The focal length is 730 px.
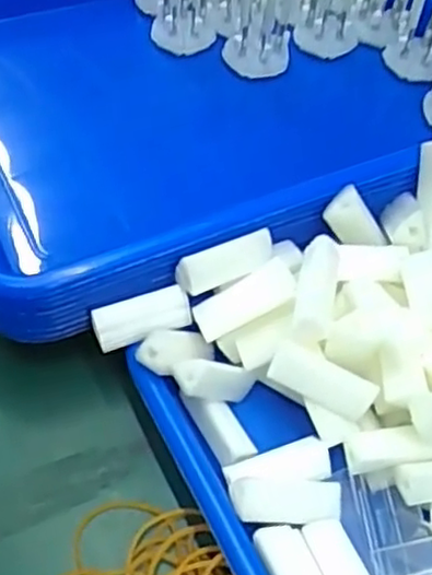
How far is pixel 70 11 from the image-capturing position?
0.486 m

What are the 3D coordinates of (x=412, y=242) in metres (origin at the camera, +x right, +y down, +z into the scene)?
(0.093, -0.021, 0.353)

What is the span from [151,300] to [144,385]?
0.131 feet

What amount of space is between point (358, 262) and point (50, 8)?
0.902ft

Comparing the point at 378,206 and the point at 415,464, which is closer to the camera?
the point at 415,464

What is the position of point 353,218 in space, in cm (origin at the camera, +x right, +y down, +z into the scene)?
(6.6, -3.3, 35.7)

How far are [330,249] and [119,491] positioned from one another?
0.482 ft

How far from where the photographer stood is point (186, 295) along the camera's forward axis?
13.43 inches

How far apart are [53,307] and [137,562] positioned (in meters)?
0.116

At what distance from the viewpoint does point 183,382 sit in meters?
0.321

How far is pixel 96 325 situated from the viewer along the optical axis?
0.333 meters

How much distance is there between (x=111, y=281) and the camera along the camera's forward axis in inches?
13.02

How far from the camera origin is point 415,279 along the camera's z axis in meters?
0.346

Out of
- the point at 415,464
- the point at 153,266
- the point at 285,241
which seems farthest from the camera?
the point at 285,241

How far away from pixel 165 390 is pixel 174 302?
0.042 meters

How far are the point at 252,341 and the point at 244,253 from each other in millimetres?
42

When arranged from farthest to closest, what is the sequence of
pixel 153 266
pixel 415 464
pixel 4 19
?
pixel 4 19 → pixel 153 266 → pixel 415 464

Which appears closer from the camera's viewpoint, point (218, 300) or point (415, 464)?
point (415, 464)

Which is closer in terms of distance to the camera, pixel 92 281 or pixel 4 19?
pixel 92 281

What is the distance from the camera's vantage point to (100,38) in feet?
1.553

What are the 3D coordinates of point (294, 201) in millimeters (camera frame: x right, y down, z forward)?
(38, -41, 355)

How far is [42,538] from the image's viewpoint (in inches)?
12.30

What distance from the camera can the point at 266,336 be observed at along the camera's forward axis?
0.344m
